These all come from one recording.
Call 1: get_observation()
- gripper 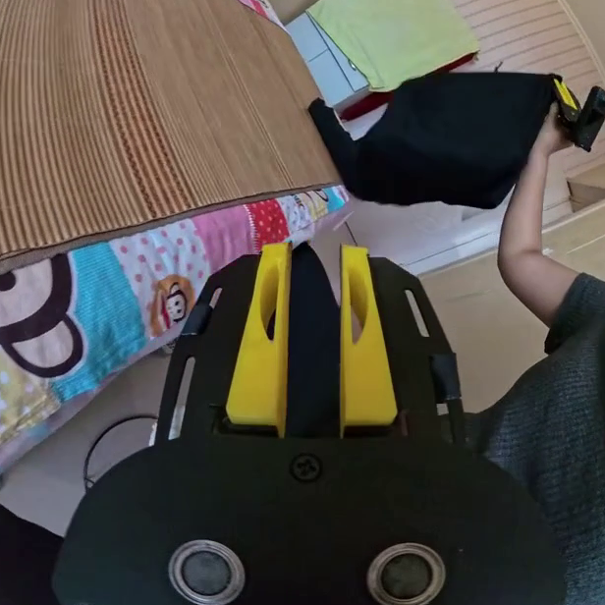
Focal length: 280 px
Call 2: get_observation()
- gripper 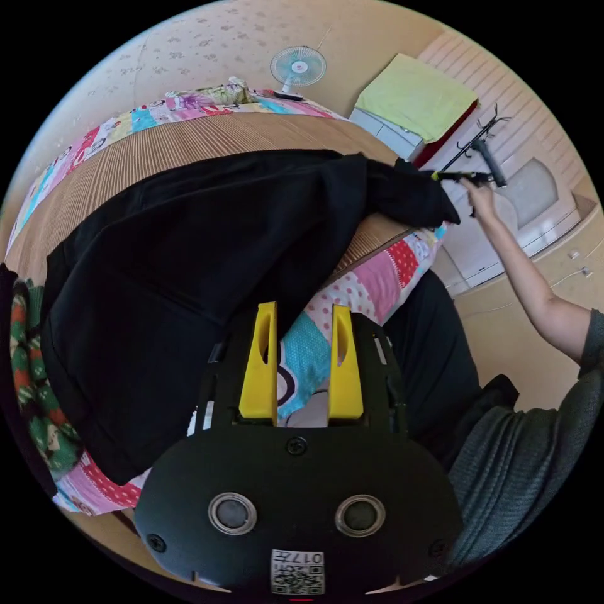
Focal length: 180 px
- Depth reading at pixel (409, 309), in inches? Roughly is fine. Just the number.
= 16
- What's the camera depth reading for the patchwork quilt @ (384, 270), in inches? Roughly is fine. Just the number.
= 13
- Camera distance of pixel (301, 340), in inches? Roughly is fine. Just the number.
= 9
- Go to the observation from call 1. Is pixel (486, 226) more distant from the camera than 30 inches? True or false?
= True
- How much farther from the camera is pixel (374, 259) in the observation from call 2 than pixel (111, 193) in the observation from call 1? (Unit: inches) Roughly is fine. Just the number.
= 3
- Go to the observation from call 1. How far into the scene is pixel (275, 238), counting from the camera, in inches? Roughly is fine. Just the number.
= 19
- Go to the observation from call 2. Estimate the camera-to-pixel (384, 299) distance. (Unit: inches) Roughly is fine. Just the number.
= 13
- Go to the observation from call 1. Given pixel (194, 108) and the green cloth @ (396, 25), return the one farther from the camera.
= green cloth @ (396, 25)
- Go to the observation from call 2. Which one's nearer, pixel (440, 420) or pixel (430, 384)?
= pixel (440, 420)
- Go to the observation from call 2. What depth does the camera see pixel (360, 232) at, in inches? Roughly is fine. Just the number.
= 14
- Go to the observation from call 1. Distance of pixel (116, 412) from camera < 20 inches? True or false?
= False
